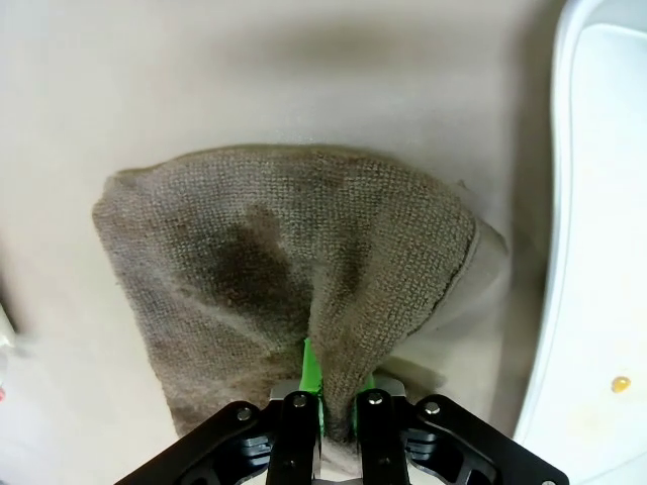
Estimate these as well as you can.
[request] How far is pixel <15, 239> from where the picture was taken in millimetres?
[reply] 149 millimeters.
[request] At what distance from the camera does pixel <408, 55> appear in millimetres?
[reply] 110 millimeters.
[request] what depth is pixel <489, 437> at
Answer in millimetres.
[reply] 84 millimeters.
[request] how far is pixel <15, 239> from pixel <408, 55> in real life
Answer in millimetres.
[reply] 207 millimeters.
[request] How far does the camera sit from pixel <526, 293> in millimetres?
[reply] 142 millimeters.
[request] I want to know how far pixel <302, 315> is from the camera. Answer in millimetres.
[reply] 138 millimeters.
